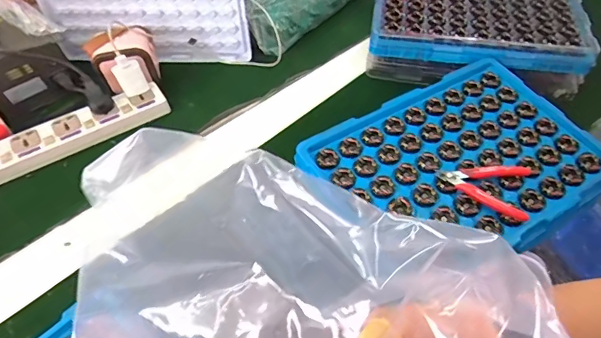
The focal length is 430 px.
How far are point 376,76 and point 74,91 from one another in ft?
1.653

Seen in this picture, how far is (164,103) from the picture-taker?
2.355ft

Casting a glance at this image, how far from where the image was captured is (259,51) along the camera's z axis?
0.789 m

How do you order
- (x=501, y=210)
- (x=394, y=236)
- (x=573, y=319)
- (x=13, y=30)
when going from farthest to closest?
1. (x=13, y=30)
2. (x=501, y=210)
3. (x=573, y=319)
4. (x=394, y=236)

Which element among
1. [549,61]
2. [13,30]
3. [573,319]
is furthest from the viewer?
[13,30]

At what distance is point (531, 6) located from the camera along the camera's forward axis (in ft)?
2.335

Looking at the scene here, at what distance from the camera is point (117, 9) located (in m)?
0.768

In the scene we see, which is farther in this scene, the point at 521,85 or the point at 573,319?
the point at 521,85

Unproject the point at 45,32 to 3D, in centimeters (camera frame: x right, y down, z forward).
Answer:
(-39.8, -21.5, 73.4)

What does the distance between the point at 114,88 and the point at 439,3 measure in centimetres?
56.9

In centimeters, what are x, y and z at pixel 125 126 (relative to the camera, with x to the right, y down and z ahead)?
(-26.3, -6.5, 69.4)

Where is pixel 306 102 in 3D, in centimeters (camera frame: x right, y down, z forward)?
(1.5, -11.6, 74.6)

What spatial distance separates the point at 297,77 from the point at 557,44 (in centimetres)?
43.8

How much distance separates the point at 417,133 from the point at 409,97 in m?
0.063

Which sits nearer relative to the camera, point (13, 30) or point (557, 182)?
point (557, 182)

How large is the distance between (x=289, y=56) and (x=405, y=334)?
1.982 feet

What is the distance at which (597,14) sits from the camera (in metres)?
1.007

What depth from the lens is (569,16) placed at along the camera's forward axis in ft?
2.257

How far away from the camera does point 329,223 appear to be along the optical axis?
0.238 metres

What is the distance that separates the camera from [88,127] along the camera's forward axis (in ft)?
2.267

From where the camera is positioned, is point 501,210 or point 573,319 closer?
point 573,319

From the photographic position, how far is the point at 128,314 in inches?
10.48

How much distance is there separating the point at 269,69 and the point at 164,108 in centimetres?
19.2
